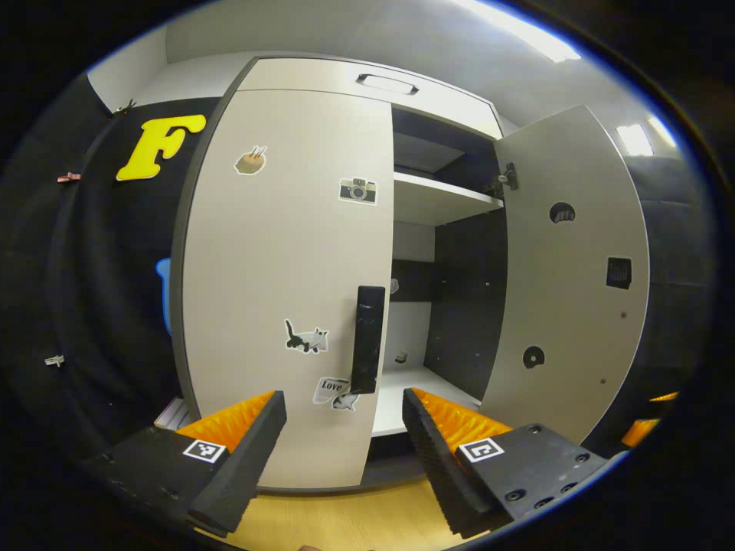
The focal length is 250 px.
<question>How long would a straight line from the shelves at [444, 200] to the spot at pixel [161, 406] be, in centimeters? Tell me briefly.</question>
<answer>Somewhere around 108.5 cm.</answer>
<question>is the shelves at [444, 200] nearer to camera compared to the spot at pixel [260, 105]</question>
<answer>No</answer>
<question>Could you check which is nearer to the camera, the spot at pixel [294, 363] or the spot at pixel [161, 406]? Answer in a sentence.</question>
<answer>It's the spot at pixel [294, 363].</answer>
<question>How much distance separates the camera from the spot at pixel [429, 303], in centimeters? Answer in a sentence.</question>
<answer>Its depth is about 68.3 cm.</answer>
